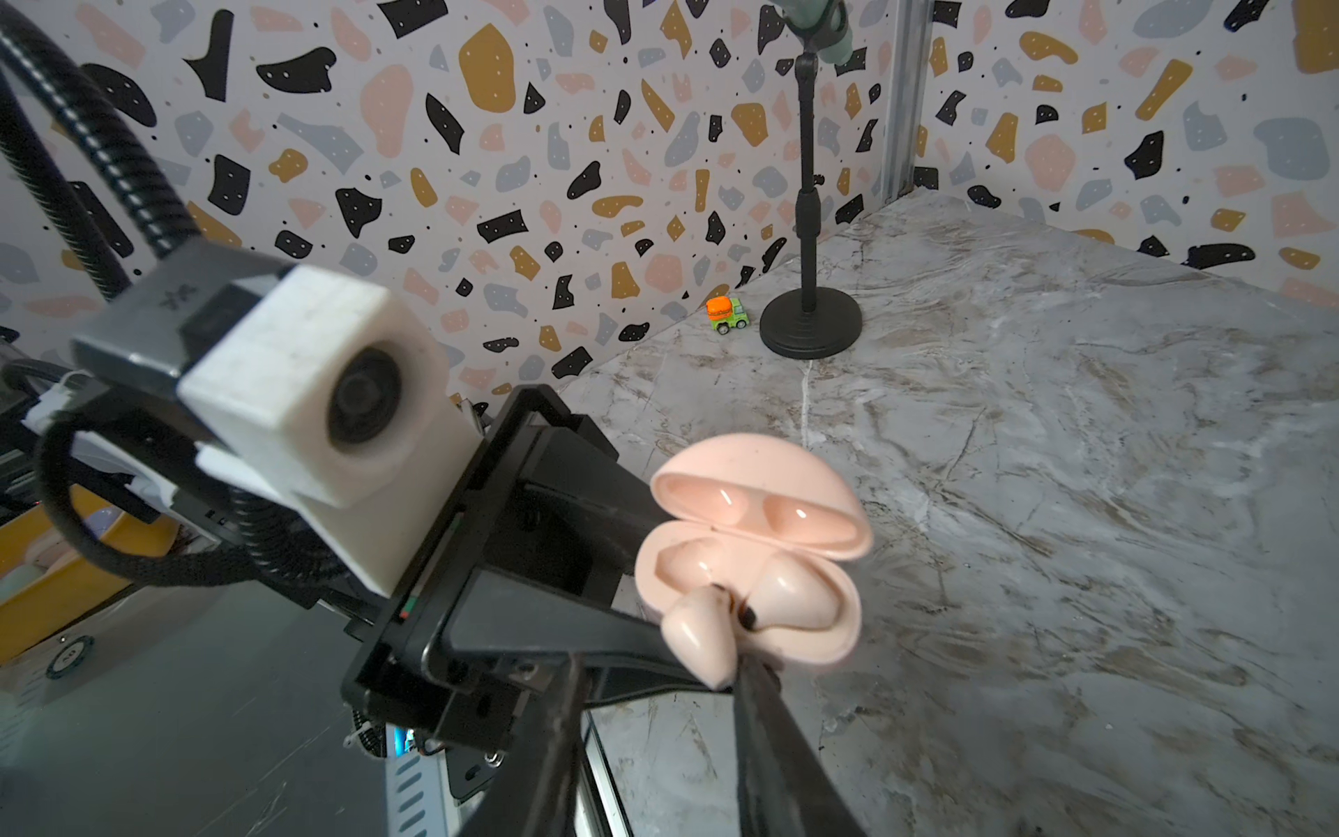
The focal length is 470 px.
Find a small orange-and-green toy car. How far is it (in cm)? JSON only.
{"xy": [727, 315], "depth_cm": 57.4}
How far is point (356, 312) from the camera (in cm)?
8.1
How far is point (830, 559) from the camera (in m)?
0.10
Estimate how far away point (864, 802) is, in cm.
27.1
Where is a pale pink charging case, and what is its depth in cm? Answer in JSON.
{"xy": [755, 498], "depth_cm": 10.0}
